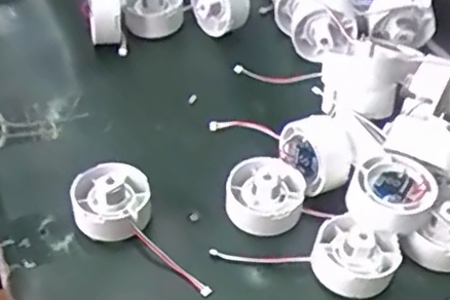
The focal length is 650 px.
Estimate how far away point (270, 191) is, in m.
0.46
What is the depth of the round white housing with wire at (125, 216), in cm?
44.9
